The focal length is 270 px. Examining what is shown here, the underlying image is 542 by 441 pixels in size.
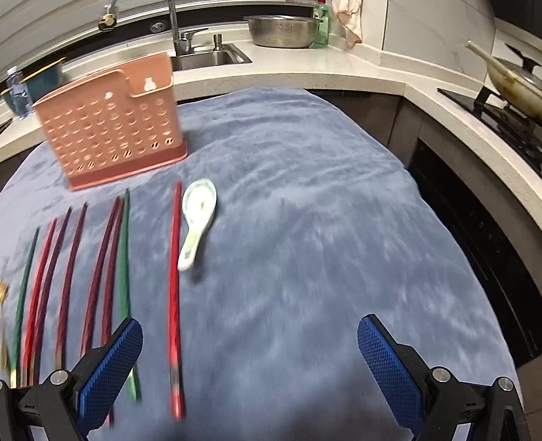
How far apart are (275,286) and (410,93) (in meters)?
0.629

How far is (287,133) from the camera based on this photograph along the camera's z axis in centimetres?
38.0

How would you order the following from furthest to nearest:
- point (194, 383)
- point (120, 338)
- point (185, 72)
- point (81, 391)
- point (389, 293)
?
point (185, 72)
point (389, 293)
point (194, 383)
point (120, 338)
point (81, 391)

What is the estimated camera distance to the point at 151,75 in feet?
0.954

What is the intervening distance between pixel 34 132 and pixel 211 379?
2.111 ft

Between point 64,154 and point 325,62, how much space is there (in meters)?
0.632

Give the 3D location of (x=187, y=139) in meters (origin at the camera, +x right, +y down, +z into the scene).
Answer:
(-0.121, -0.122, 0.372)

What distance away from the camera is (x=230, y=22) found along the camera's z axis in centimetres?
88.7

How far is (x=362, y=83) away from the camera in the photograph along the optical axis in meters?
0.555

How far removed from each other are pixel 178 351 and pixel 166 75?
0.320 m

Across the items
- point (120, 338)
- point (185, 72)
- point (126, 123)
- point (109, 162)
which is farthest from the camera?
point (185, 72)

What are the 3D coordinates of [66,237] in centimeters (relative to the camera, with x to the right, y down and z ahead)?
(-23.5, 1.4, 24.4)

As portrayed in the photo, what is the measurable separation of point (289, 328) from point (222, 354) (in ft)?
0.170

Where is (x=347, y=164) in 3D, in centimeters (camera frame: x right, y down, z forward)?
(9.9, -7.3, 32.8)

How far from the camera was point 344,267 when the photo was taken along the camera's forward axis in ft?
0.701

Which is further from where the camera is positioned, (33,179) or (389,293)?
(33,179)

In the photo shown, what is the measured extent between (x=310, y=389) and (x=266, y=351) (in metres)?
0.042

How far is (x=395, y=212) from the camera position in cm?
25.7

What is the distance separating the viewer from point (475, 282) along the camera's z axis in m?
0.205

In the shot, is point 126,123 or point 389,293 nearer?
point 389,293

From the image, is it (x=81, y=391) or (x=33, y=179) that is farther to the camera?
(x=33, y=179)

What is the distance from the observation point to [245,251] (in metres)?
0.229

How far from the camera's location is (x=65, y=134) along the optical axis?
9.94 inches
